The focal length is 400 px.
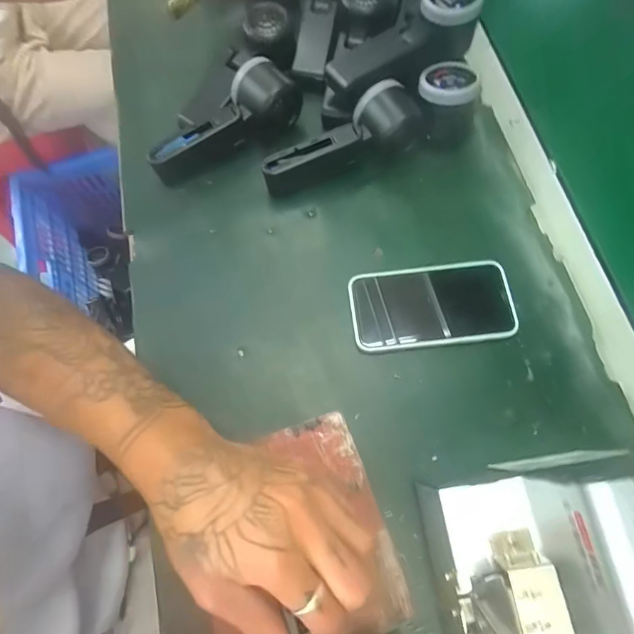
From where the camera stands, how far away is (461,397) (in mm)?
357

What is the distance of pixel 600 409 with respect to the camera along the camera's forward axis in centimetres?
33.4

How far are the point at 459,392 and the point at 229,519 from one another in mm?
229

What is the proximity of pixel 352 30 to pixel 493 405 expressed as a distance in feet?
1.352

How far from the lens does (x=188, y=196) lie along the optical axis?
17.08 inches

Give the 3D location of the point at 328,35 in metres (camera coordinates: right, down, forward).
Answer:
(0.013, -0.317, 0.454)

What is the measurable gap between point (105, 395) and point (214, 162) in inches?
10.85

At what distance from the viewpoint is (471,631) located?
9.45 inches

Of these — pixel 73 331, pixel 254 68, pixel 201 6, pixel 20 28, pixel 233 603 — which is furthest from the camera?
pixel 20 28

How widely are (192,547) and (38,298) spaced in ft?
0.677

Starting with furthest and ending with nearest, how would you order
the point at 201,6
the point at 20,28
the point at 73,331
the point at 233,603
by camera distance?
the point at 20,28
the point at 201,6
the point at 73,331
the point at 233,603

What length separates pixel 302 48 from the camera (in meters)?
0.450

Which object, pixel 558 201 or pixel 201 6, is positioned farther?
pixel 201 6

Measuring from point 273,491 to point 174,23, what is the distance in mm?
512

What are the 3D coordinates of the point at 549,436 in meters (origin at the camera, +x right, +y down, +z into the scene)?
(0.194, 0.100, 0.337)

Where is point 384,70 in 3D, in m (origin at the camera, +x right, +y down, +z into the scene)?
(0.064, -0.236, 0.386)

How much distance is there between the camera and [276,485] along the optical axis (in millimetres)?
228

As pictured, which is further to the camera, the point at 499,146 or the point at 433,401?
the point at 499,146

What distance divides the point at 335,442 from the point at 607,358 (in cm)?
25.1

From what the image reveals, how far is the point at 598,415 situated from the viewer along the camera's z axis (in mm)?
332

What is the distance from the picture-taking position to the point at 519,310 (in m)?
0.370

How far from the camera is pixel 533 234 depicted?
15.28 inches
